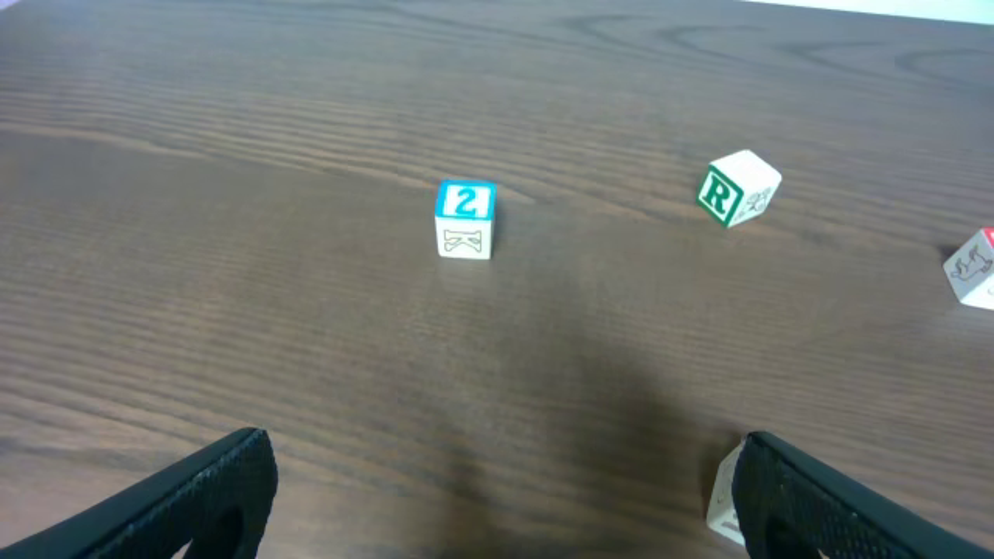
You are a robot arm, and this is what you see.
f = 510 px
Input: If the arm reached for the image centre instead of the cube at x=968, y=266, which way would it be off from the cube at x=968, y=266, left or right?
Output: left
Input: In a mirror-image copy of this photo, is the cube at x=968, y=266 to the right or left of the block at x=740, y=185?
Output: left
